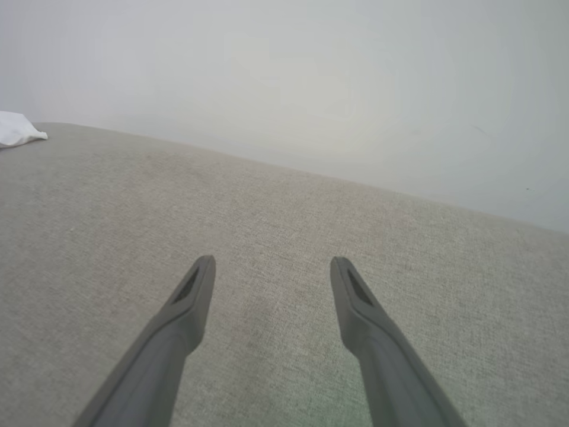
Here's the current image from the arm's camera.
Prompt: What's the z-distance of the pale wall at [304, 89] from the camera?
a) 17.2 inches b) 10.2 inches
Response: a

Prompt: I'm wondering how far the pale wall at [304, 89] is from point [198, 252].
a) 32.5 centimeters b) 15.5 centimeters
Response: a

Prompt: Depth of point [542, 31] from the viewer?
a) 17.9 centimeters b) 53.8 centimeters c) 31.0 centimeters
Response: c

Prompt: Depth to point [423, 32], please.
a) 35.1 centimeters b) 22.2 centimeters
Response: a

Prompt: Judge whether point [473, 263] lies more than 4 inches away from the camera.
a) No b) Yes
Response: b

